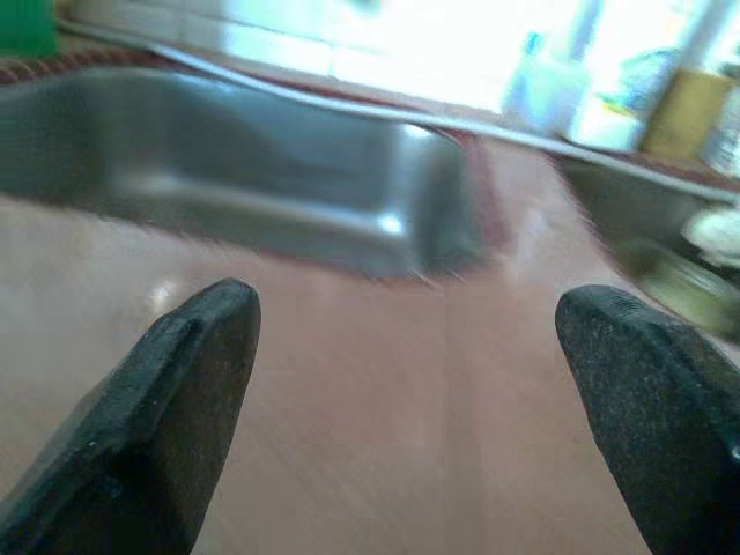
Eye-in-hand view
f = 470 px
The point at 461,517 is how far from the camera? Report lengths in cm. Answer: 13.4 centimeters or so.
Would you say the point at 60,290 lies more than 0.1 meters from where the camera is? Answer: yep
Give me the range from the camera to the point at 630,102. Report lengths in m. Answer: Around 0.476 meters.
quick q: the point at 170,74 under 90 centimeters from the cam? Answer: yep
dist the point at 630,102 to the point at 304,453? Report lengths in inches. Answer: 19.5 inches or so.
